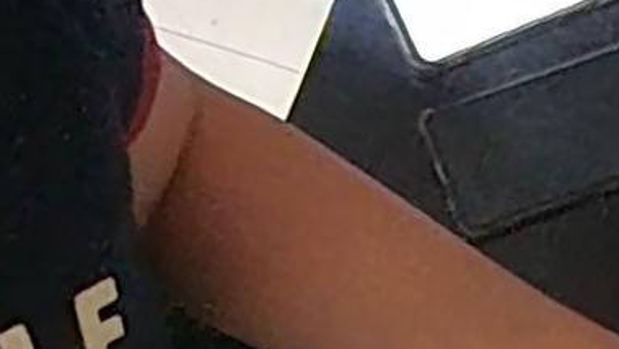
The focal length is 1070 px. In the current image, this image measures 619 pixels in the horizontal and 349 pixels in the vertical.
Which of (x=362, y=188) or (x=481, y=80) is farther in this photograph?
(x=481, y=80)

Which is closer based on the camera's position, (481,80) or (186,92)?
(186,92)

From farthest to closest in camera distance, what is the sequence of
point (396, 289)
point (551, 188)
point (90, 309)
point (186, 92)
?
point (551, 188)
point (186, 92)
point (396, 289)
point (90, 309)

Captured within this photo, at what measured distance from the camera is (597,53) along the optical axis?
1.926 feet

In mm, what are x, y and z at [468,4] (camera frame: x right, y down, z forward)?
(90, -97, 603)

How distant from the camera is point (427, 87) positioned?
590mm

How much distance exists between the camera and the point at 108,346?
273mm

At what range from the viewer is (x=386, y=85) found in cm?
59.2

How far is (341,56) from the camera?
1.976ft

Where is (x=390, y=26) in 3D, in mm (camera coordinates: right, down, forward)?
(46, -83, 604)

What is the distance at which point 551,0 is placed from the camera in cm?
60.0

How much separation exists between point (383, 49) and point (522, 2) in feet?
0.27

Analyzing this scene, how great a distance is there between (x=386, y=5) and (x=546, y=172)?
13.2 centimetres

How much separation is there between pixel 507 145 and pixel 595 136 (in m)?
0.05

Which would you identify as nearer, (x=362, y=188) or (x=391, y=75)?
(x=362, y=188)

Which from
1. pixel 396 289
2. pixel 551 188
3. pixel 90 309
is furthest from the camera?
pixel 551 188

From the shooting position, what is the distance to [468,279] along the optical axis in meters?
0.37

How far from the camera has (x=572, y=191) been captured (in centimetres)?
56.3

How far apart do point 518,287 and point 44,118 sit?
0.611 feet

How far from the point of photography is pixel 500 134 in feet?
1.89

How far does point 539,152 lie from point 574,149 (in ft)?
0.06

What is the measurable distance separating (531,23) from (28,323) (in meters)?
0.41

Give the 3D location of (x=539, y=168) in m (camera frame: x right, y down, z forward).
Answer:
(0.124, -0.003, 0.570)
